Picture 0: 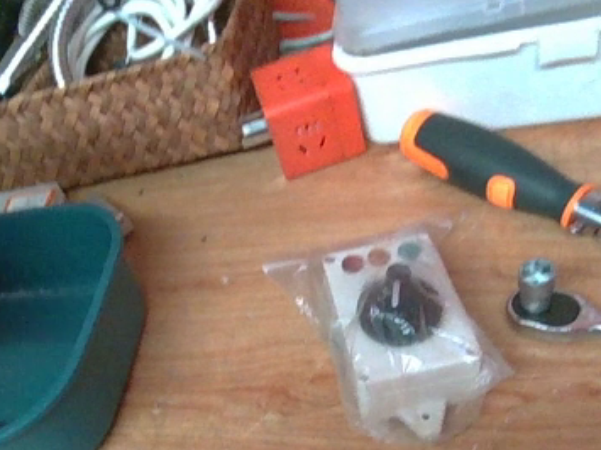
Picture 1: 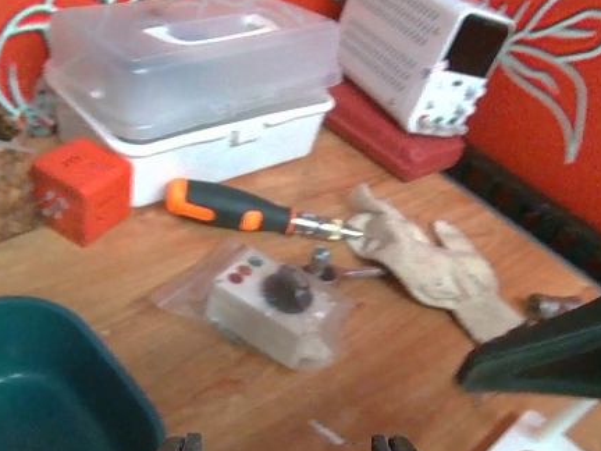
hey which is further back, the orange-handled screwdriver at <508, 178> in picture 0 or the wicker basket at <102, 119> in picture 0 I think the wicker basket.
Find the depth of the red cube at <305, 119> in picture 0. Somewhere near 42.3 cm.
